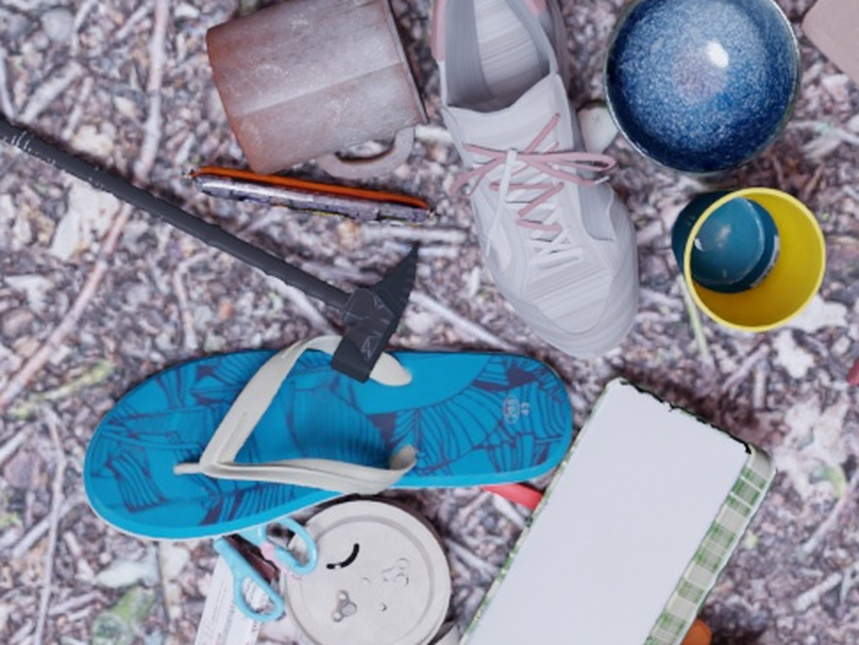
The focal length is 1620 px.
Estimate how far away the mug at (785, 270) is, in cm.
93.9
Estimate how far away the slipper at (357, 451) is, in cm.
96.3
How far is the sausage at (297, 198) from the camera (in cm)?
96.1
